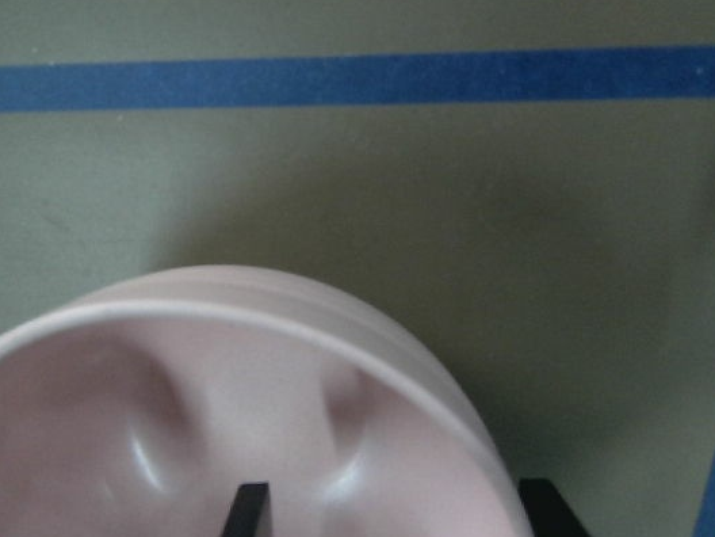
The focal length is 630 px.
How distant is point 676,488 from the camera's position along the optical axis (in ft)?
0.540

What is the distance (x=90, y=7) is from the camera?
13.1 cm

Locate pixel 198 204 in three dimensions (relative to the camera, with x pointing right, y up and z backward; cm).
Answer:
(-3.7, 1.5, -14.6)

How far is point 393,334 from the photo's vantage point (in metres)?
0.126

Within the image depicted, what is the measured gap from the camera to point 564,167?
0.443 ft

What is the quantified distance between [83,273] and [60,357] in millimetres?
33

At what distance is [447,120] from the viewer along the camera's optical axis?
0.437ft

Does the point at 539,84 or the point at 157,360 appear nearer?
the point at 539,84

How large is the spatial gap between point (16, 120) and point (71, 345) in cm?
5.4

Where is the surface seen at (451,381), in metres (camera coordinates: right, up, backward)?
(0.022, -0.026, -0.146)

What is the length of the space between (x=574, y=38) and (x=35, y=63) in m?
0.113

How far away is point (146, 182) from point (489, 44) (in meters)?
0.081

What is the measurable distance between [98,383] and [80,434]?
1.3 cm

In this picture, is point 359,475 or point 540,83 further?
point 359,475

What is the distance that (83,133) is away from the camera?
14.2 cm

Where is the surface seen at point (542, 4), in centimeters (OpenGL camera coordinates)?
(3.6, 5.1, -12.3)

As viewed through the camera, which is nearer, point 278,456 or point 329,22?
point 329,22

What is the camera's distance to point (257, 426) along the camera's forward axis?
0.541 feet

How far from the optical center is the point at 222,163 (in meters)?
0.142

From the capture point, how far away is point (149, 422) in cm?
16.0

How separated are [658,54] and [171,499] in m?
0.155
